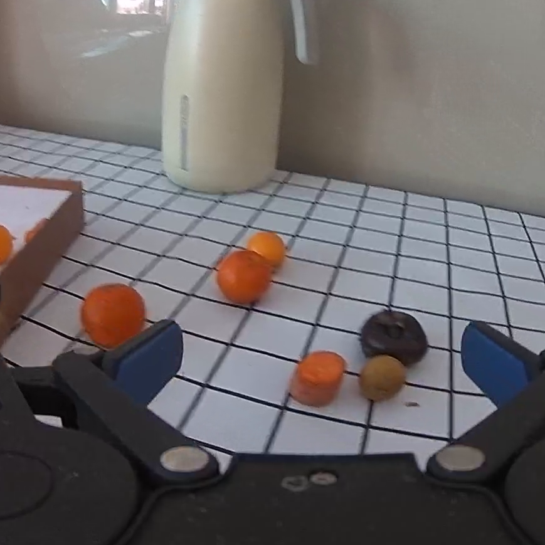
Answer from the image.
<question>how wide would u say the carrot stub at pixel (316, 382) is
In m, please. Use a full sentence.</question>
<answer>The width of the carrot stub at pixel (316, 382) is 0.026 metres.</answer>
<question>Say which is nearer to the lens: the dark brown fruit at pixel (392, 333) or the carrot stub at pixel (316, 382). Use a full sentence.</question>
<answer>Out of the dark brown fruit at pixel (392, 333) and the carrot stub at pixel (316, 382), closest to the camera is the carrot stub.</answer>
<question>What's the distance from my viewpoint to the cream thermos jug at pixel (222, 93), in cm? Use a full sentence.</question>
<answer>The distance between the lens and the cream thermos jug at pixel (222, 93) is 45.5 centimetres.</answer>
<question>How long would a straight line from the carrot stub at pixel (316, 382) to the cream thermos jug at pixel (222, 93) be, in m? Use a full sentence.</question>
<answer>The 3D distance between the carrot stub at pixel (316, 382) and the cream thermos jug at pixel (222, 93) comes to 0.317 metres.</answer>
